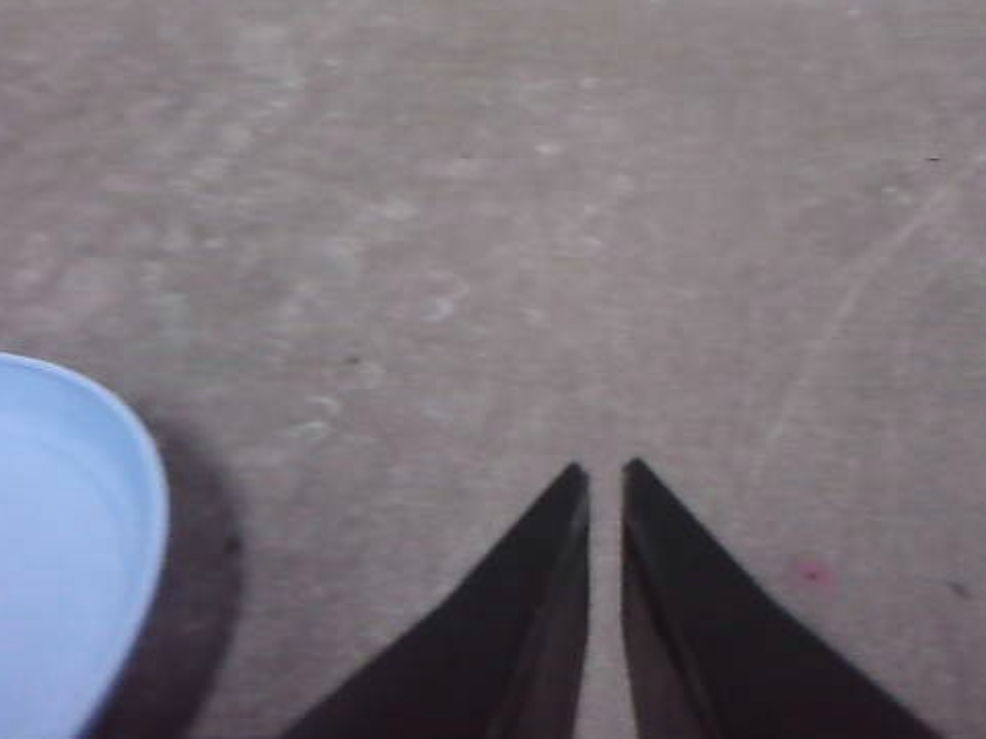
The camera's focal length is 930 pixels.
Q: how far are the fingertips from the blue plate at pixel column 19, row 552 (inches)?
about 8.4 in
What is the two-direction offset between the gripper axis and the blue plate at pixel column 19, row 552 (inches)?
left 6.3 in, down 3.6 in
